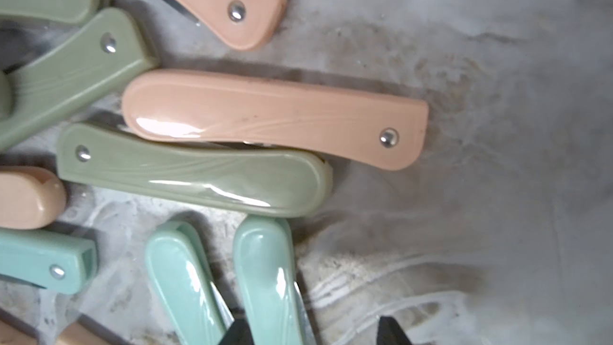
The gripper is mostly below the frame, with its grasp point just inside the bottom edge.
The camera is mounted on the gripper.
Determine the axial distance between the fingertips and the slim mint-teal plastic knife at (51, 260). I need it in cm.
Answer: The forward distance from the fingertips along the gripper's axis to the slim mint-teal plastic knife at (51, 260) is 3.0 centimeters.
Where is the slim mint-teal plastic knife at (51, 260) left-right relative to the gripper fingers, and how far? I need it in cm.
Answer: The lateral shift required before the jaws line up with the slim mint-teal plastic knife at (51, 260) is 10.3 centimeters left.
